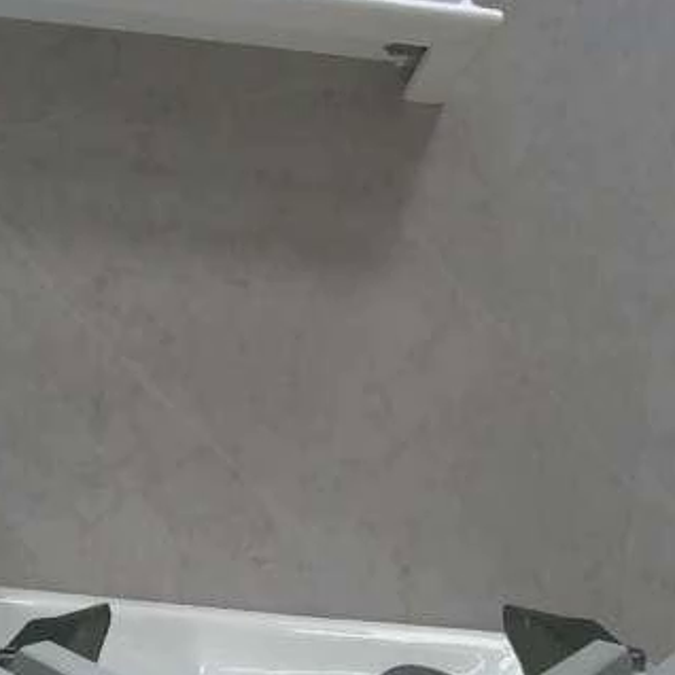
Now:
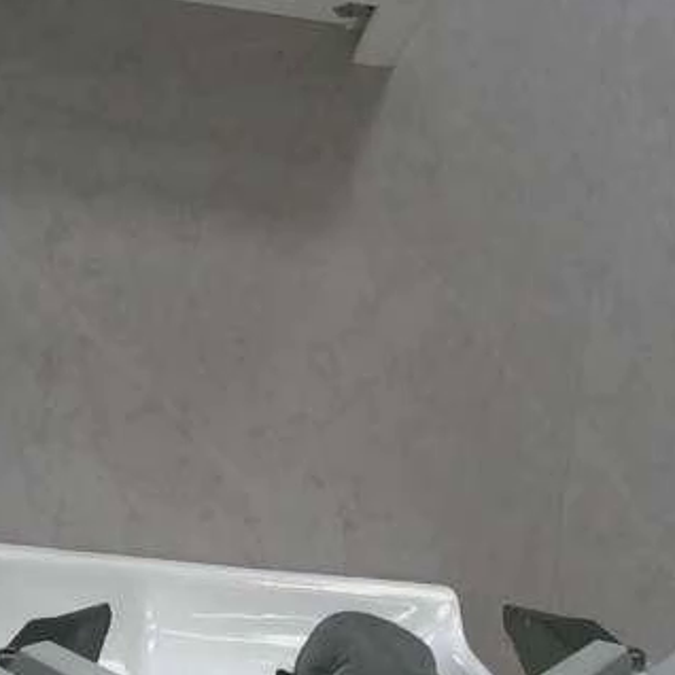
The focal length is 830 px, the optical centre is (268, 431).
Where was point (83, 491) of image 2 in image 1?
[134, 539]
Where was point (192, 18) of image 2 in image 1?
[239, 60]
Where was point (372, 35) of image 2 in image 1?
[423, 73]
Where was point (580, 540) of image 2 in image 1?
[645, 585]
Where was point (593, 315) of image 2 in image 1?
[655, 352]
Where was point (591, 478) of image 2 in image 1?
[655, 521]
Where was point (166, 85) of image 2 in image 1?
[214, 129]
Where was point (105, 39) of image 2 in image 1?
[152, 84]
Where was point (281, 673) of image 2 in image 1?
out of view
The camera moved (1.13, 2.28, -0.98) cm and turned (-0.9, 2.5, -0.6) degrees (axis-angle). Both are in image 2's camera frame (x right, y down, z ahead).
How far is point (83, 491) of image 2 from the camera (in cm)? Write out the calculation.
Match in image 1: (134, 539)
Lens distortion: small
Corrected for the turn = (134, 539) rotated by (0.9, -2.5, 0.6) degrees = (96, 525)
Parallax in y = 525 - 491 = 34 px
Pixels from centre = 525 - 431 = 94 px
Depth = (focal length * move down - pixels from centre * move ahead) / parallax = (830 * 2.28 - 94 * (-0.98)) / 34 = (1892.4 - (-92.12)) / 34 = 1984.52 / 34 = 58.4 cm
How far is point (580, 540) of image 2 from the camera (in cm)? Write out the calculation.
Match in image 1: (645, 585)
Lens distortion: small
Corrected for the turn = (645, 585) rotated by (0.9, -2.5, 0.6) degrees = (600, 573)
Parallax in y = 573 - 540 = 33 px
Pixels from centre = 573 - 431 = 142 px
Depth = (focal length * move down - pixels from centre * move ahead) / parallax = (830 * 2.28 - 142 * (-0.98)) / 33 = (1892.4 - (-139.16)) / 33 = 2031.56 / 33 = 61.6 cm
